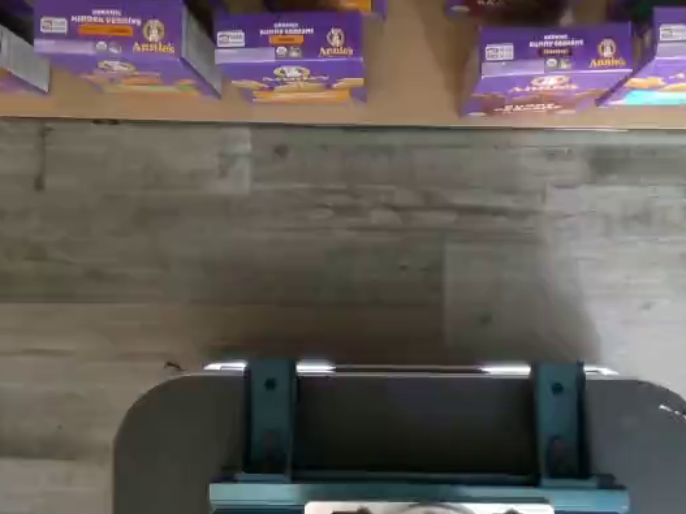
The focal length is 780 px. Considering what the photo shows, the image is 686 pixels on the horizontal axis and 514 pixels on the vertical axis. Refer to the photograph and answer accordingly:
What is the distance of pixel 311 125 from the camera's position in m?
0.964

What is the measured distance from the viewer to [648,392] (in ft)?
2.133

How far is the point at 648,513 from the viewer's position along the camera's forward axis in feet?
2.134

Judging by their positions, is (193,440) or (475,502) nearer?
(475,502)

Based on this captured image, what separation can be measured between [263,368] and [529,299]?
0.450m

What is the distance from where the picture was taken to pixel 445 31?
906 millimetres

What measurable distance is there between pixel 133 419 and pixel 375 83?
0.469 meters

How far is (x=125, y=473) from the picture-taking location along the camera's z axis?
0.672m

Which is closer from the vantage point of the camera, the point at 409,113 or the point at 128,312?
the point at 409,113

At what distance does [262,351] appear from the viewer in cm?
100.2

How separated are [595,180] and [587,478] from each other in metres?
0.468

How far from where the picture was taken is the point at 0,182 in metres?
1.022

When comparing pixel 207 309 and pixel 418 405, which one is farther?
pixel 207 309

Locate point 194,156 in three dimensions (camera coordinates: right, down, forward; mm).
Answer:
(-189, -128, 1005)

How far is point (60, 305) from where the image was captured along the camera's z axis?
1017mm

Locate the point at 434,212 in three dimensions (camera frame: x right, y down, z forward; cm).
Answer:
(11.5, -5.6, 98.6)

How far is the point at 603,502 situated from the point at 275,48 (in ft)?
1.557

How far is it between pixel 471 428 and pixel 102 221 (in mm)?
580

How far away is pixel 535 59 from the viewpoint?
2.316 ft

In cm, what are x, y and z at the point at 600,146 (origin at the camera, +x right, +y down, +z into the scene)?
(31.9, -13.7, 96.9)

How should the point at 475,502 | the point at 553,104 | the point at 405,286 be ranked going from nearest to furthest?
the point at 475,502 < the point at 553,104 < the point at 405,286

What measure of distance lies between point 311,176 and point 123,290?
0.928 feet

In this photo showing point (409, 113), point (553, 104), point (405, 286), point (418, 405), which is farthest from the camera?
point (405, 286)
